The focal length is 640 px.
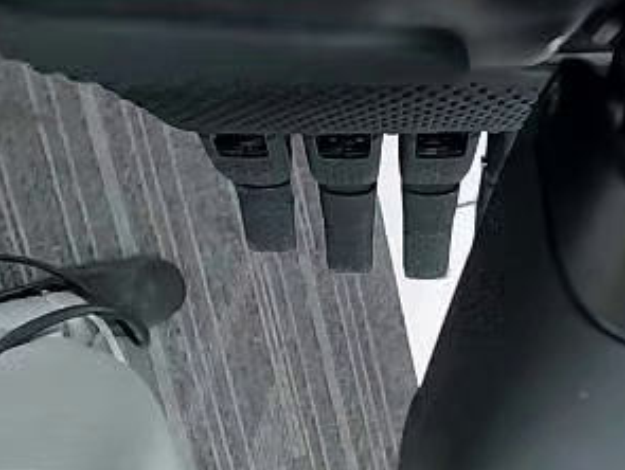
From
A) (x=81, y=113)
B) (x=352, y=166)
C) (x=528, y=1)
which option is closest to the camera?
(x=528, y=1)

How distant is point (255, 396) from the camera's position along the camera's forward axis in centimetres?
62.2

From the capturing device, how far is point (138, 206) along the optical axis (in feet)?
1.899

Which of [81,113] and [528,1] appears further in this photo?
[81,113]

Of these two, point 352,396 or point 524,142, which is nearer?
point 524,142

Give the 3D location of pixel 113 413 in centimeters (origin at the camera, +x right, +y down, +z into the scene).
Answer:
(-7.1, 6.5, 24.2)

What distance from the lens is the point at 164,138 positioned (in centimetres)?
58.9

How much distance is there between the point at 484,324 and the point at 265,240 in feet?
0.396

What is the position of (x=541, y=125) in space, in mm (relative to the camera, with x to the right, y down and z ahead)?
(22, -11, 61)

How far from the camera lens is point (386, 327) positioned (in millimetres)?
681

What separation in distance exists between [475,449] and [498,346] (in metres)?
0.013

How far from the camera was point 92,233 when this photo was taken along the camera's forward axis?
22.18 inches

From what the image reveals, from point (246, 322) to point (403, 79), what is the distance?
56.1 centimetres

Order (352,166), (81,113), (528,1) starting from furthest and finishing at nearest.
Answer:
(81,113) → (352,166) → (528,1)

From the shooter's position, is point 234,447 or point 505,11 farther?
point 234,447

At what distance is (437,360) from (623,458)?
2.4 cm

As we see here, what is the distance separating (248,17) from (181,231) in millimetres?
545

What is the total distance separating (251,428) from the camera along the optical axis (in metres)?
0.620

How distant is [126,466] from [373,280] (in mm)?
484

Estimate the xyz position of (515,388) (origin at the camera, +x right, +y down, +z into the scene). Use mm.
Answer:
(21, 16, 62)

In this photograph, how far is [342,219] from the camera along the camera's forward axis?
17.9 centimetres

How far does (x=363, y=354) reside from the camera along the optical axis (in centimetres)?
66.9

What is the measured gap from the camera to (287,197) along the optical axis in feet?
0.549
